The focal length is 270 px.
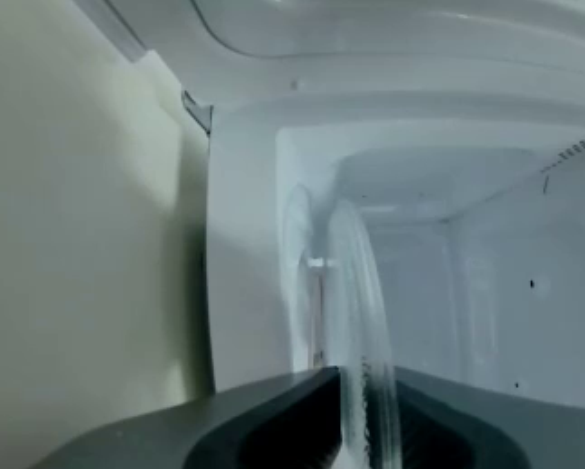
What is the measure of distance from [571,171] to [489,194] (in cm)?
8.4

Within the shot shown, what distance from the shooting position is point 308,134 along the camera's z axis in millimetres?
102

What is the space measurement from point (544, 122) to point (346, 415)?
0.15m

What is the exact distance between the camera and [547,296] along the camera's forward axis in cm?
14.0

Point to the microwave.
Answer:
(555, 287)

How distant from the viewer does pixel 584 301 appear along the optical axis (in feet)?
0.35

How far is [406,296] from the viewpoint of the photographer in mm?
293

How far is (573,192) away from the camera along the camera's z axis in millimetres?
110

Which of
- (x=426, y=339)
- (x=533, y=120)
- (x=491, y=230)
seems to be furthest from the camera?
(x=426, y=339)

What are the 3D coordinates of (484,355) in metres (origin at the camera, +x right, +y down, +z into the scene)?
(0.186, 0.124, 0.214)

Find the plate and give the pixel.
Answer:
[359,323]

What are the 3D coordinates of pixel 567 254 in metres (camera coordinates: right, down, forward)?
(0.175, 0.013, 0.121)

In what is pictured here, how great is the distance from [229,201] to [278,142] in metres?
0.03

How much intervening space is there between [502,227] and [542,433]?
0.20m

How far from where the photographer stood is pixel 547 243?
0.454 ft

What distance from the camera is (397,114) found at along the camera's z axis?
0.09 m

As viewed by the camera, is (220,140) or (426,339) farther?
(426,339)

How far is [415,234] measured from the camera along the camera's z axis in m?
0.30

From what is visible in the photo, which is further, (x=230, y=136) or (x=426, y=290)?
(x=426, y=290)
